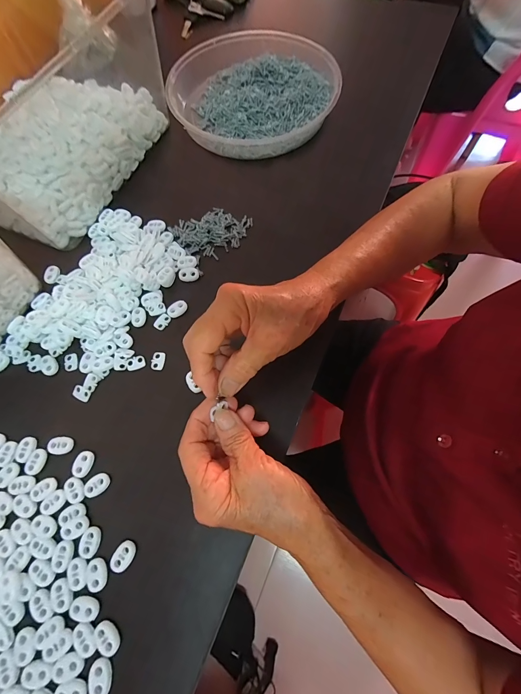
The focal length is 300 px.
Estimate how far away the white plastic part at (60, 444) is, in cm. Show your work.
Edges: (46, 445), (73, 445)
Actual span ≈ 2.5 cm
Apparent span = 73 − 46 = 27 px
Depth = focal length × actual span ÷ apparent span = 300 × 2.5 ÷ 27 = 27.8 cm
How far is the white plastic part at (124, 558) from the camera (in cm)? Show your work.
Edges: (133, 541), (113, 572)
Actual span ≈ 3.0 cm
Apparent span = √((133 − 113)² + (572 − 541)²) = 37 px
Depth = focal length × actual span ÷ apparent span = 300 × 3.0 ÷ 37 = 24.3 cm
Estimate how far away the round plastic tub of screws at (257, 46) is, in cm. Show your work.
Edges: (165, 92), (340, 92)
Actual span ≈ 24.7 cm
Apparent span = 340 − 165 = 175 px
Depth = focal length × actual span ÷ apparent span = 300 × 24.7 ÷ 175 = 42.3 cm
